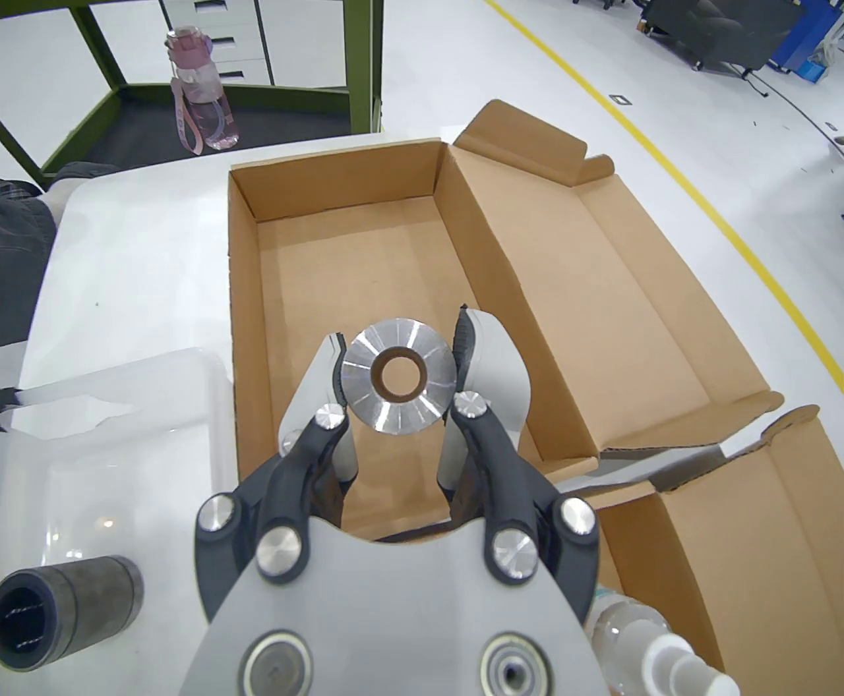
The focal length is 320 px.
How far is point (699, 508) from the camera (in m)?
0.186
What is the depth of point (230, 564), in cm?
6.0
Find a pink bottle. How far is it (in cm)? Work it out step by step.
Location: (209, 116)
Endpoints: (174, 96), (221, 82)
Span in the image = √((221 - 174)² + (96 - 82)²) = 49 px
True span ≈ 9.7 cm
Depth = focal length × true span / span in the image = 320 × 9.7 / 49 = 63.3 cm
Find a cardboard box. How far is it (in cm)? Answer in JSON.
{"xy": [502, 221], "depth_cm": 28.1}
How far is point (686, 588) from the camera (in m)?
0.164
